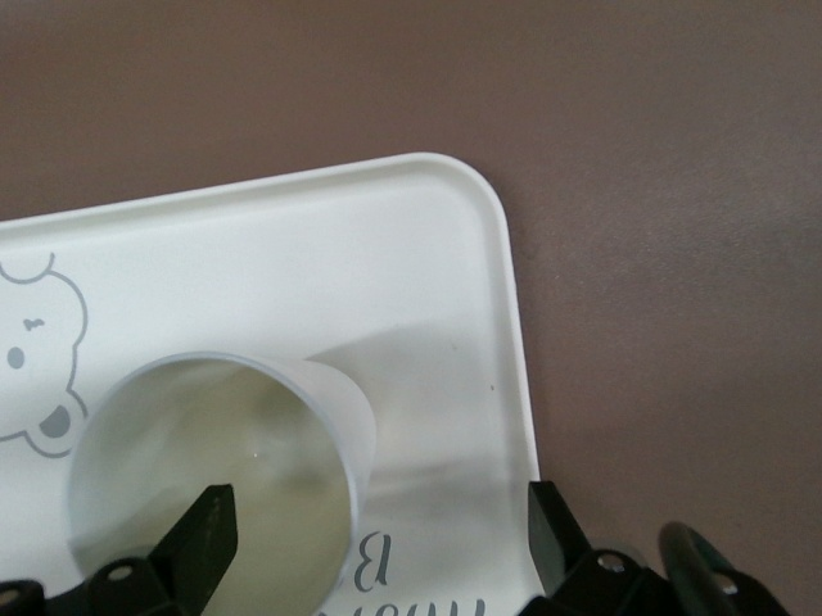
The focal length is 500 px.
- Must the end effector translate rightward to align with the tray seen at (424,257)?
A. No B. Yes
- B. Yes
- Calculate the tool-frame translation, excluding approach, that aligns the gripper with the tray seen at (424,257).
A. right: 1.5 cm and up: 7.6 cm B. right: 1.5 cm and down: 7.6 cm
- A. right: 1.5 cm and up: 7.6 cm
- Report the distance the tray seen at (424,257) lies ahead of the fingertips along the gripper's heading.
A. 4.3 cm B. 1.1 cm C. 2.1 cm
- A. 4.3 cm
